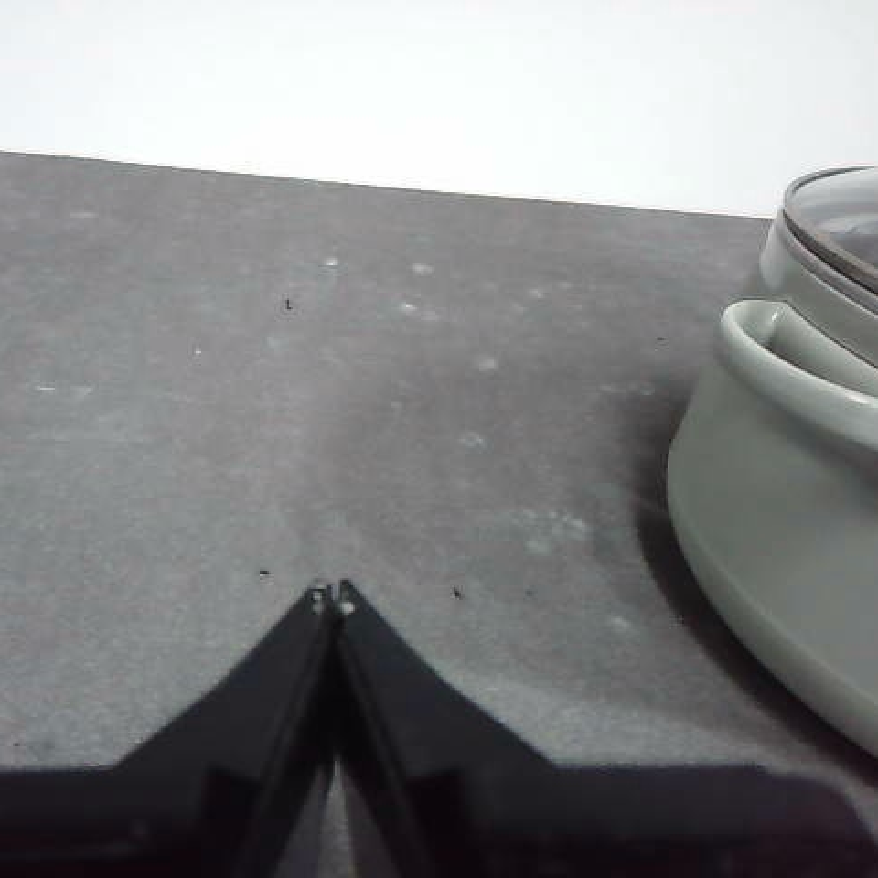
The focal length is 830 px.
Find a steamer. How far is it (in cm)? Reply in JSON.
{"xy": [802, 494], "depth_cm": 24.2}
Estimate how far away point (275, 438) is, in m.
0.390
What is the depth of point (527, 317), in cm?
53.7
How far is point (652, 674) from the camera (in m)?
0.287
